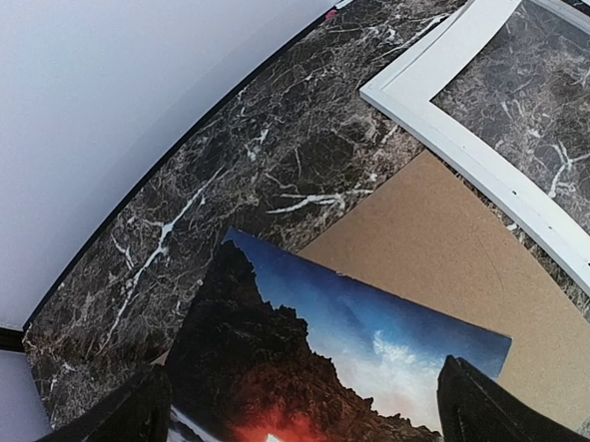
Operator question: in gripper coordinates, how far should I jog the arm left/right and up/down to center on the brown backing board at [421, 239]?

Right by 109 millimetres and down by 62 millimetres

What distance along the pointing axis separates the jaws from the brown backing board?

Roughly 193 millimetres

